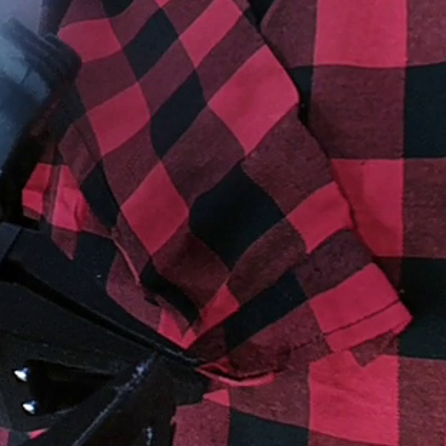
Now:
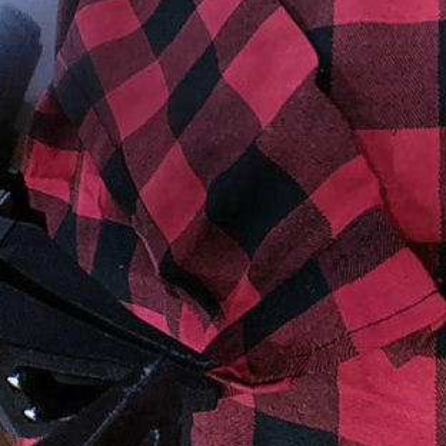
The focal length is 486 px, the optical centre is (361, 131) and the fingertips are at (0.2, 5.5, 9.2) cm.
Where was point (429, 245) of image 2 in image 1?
[392, 259]
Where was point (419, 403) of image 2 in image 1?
[383, 396]
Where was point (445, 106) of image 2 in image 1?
[408, 141]
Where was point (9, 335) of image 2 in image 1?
[24, 330]
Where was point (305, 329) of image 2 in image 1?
[284, 331]
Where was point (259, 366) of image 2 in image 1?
[242, 364]
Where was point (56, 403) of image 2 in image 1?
[51, 399]
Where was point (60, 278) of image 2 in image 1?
[66, 279]
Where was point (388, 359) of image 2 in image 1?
[354, 358]
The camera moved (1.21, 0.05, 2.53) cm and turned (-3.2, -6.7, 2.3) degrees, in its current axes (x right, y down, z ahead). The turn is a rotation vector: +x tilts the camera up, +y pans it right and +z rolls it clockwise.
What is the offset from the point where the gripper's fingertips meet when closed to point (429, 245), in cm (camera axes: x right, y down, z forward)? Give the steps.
In image 1: (392, 259)
Lens distortion: small
Corrected for the turn = (392, 259) rotated by (3.2, 6.7, -2.3) degrees = (454, 230)
Parallax in x = 454 − 429 = 25 px
Pixels from centre = 454 − 361 = 93 px
Depth = (focal length × move right − pixels from centre × move ahead) / parallax = (486 × 1.21 − 93 × 2.53) / 25 = (588.06 − 235.29) / 25 = 352.77 / 25 = 14.1 cm
Right of the camera = (x − centre x) × depth / focal length = (429 − 361) × 14.1 / 486 = 2.0 cm
Down from the camera = (y − centre y) × depth / focal length = (245 − 131) × 14.1 / 486 = 3.3 cm
Offset = (right, down, depth) − fingertips = (2.0, 3.3, 14.1) − (0.2, 5.5, 9.2) = (1.8, -2.2, 4.9) cm
Between the fingers? no
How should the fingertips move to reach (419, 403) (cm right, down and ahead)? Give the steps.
In image 1: (383, 396)
Lens distortion: large, but it mostly cancels out here
Corrected for the turn = (383, 396) rotated by (3.2, 6.7, -2.3) degrees = (449, 363)
Parallax in y = 363 − 403 = -40 px
Pixels from centre = 363 − 131 = 232 px
Depth = (focal length × move down − pixels from centre × move ahead) / parallax = (486 × 0.05 − 232 × 2.53) / (-40) = (24.3 − 586.96) / (-40) = -562.66 / (-40) = 14.1 cm
Right of the camera ≈ 1.9 cm
Down from the camera ≈ 8.9 cm
Offset = (right, down, depth) − fingertips = (1.9, 8.9, 14.1) − (0.2, 5.5, 9.2) = (1.7, 3.4, 4.9) cm
Between the fingers? no
